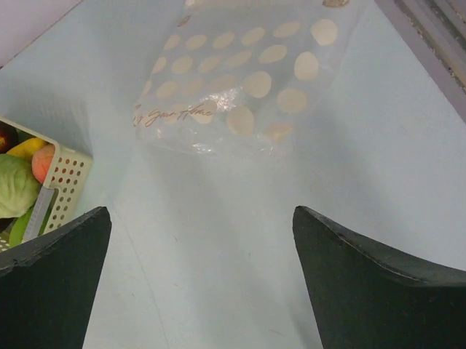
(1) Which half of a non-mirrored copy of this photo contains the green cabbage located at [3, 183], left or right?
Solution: Left.
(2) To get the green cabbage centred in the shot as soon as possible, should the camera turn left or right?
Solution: Left.
